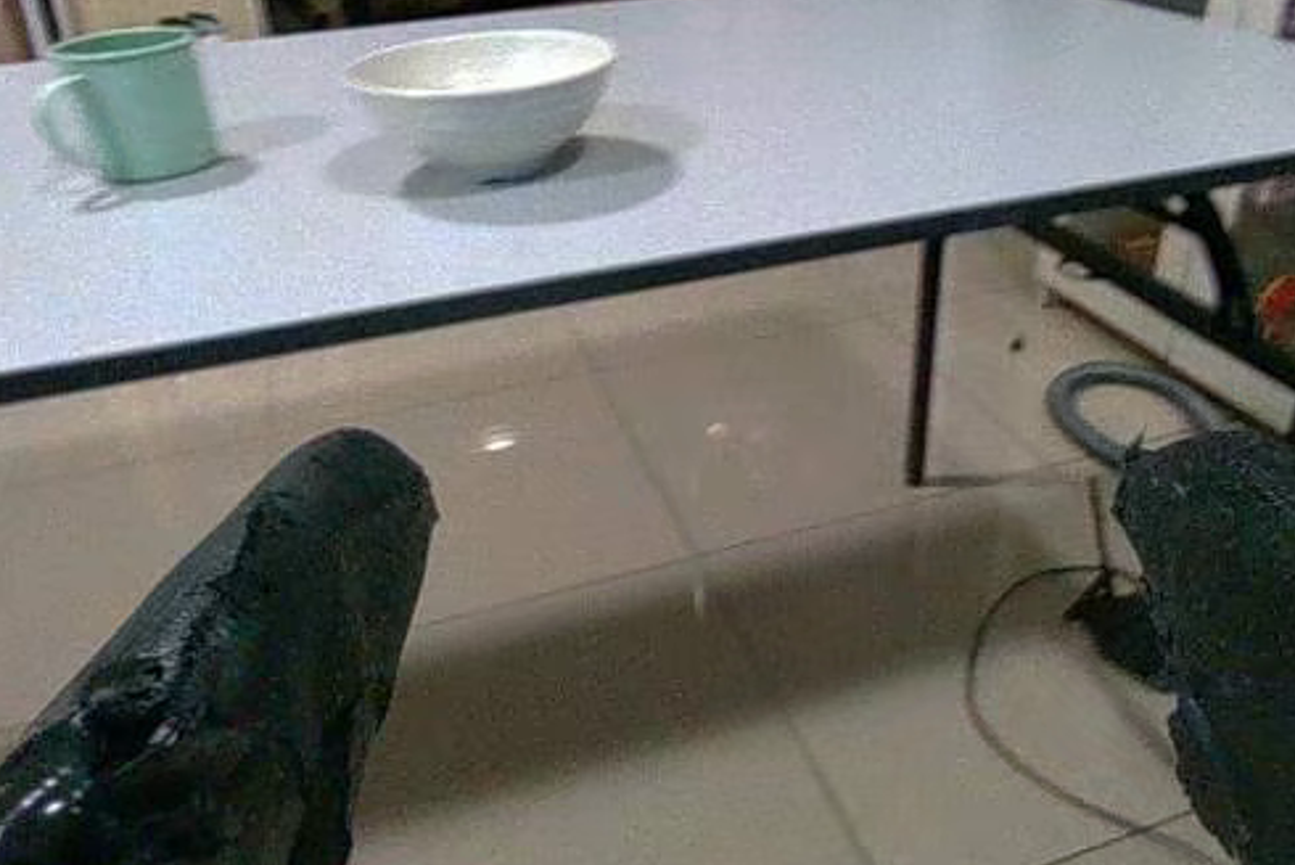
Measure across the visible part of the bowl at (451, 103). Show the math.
True size ≈ 12.1 cm
Endpoints: (370, 108), (599, 95)
Size in pixels = √((599 − 370)² + (108 − 95)²) = 229 px
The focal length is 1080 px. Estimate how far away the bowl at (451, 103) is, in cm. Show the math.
Distance from the camera = focal length × true size ÷ size in pixels = 1080 × 12.1 ÷ 229 = 57.1 cm
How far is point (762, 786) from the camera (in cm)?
99.5
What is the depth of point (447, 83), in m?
0.643
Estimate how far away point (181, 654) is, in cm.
6.4
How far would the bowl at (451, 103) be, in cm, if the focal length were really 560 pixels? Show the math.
Distance from the camera = focal length × true size ÷ size in pixels = 560 × 12.1 ÷ 229 = 29.6 cm
